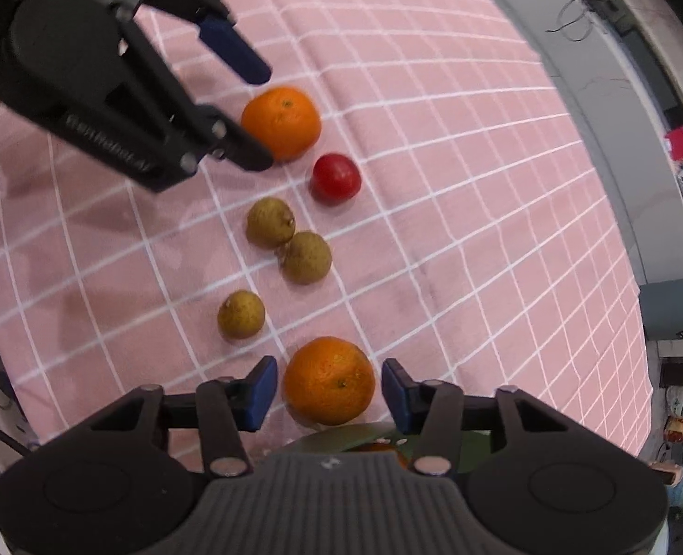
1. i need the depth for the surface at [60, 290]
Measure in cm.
15.1 centimeters.
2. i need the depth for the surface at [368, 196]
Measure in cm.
22.2 centimeters.
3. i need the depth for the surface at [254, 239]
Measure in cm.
18.8 centimeters.
